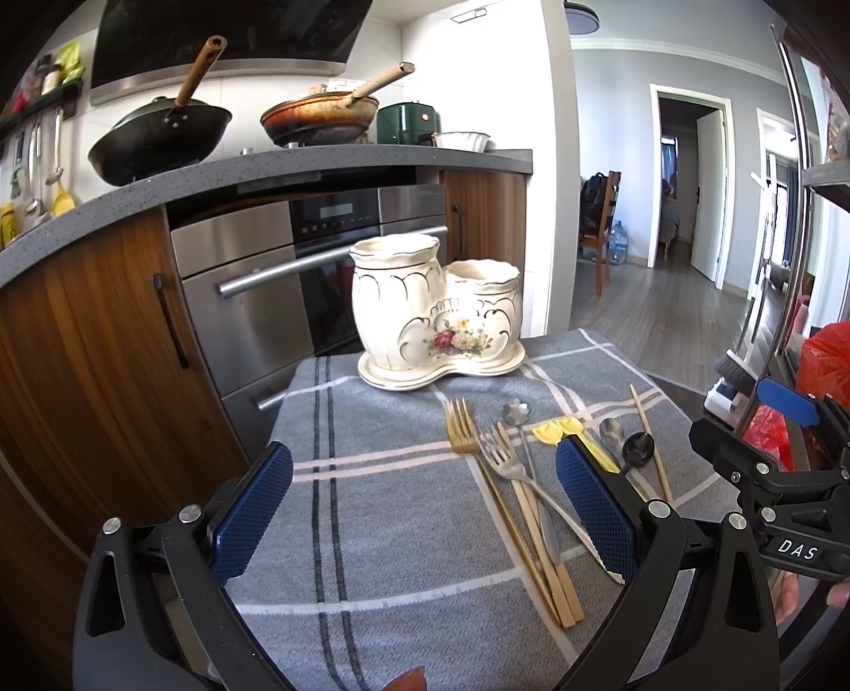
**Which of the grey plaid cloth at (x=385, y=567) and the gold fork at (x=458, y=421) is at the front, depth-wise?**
the grey plaid cloth

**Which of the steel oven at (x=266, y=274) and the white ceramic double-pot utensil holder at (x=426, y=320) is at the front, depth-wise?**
the white ceramic double-pot utensil holder

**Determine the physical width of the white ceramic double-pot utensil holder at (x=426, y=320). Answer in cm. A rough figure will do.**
Looks like 16 centimetres.

